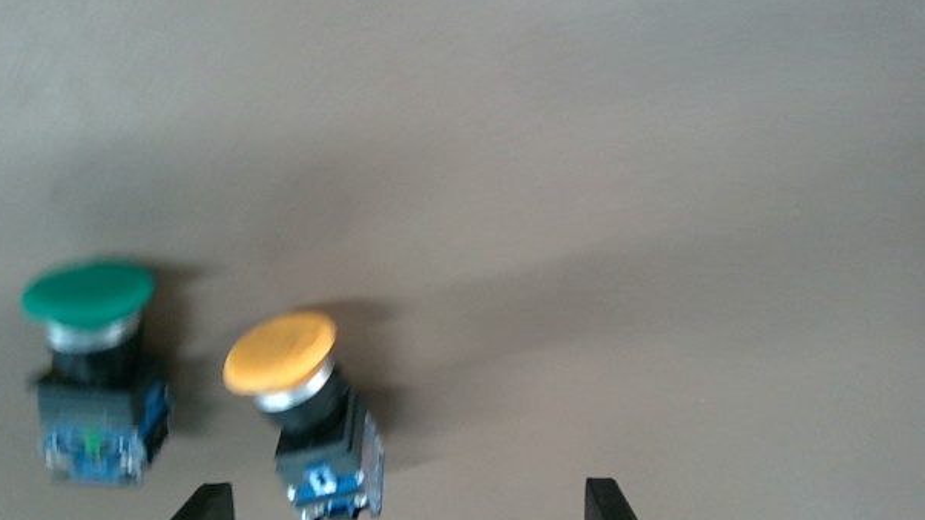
the green-capped button located at (89, 293) distance from fingertips: 129 millimeters.
lateral move to align with the yellow button located at (278, 355): 49 millimeters to the left.
depth at the yellow button located at (278, 355): 202 millimeters.
gripper line to the yellow button located at (278, 355), vertical (wrist cam): 30 millimeters up.
